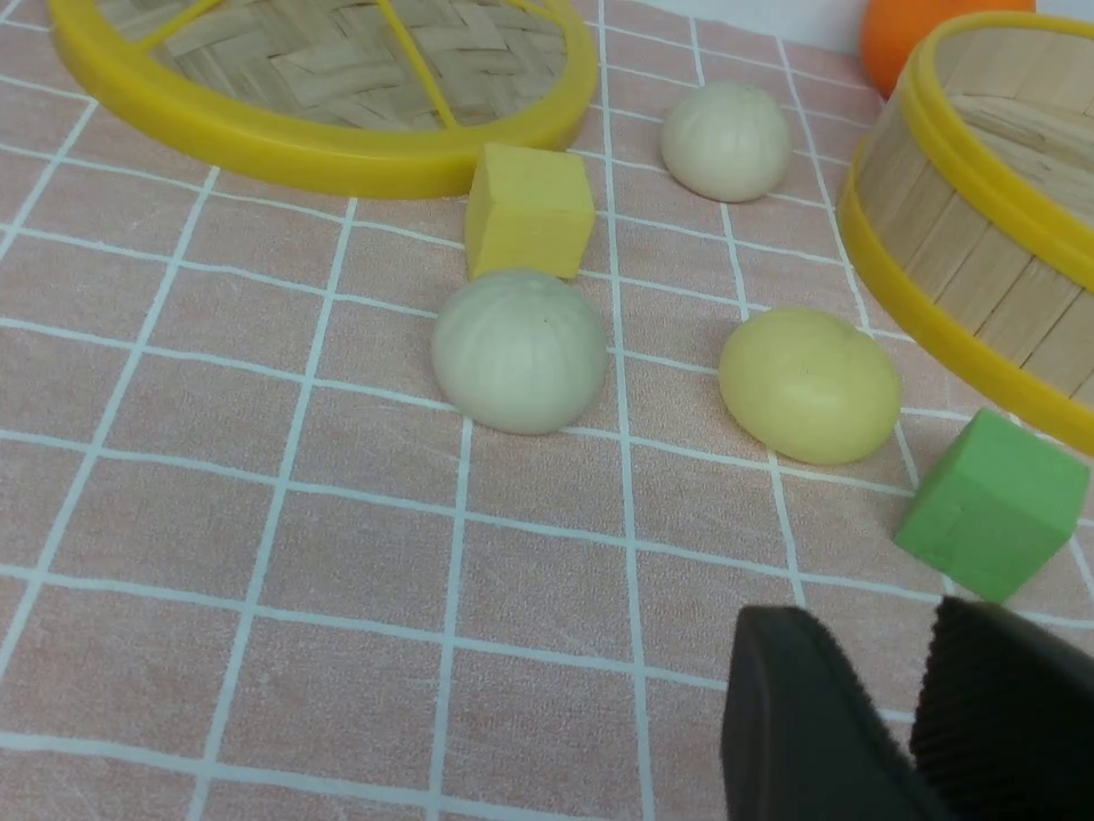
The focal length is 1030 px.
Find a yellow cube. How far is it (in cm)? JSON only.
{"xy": [528, 211], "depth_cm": 33.3}
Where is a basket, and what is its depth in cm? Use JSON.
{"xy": [1020, 214], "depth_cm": 34.4}
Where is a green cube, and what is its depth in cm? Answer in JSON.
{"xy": [989, 522], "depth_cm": 29.2}
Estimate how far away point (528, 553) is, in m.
0.282
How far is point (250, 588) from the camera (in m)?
0.254
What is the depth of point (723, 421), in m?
0.337
